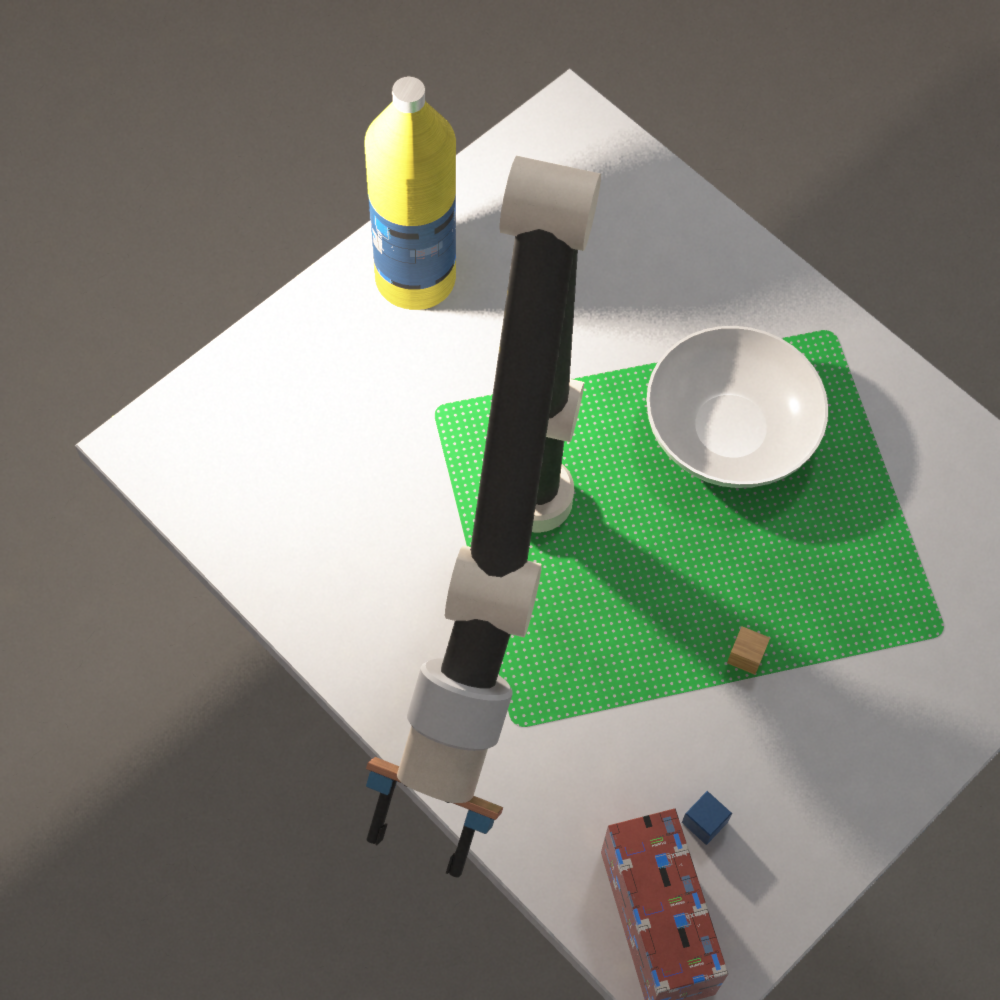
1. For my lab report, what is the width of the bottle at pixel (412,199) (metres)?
0.09
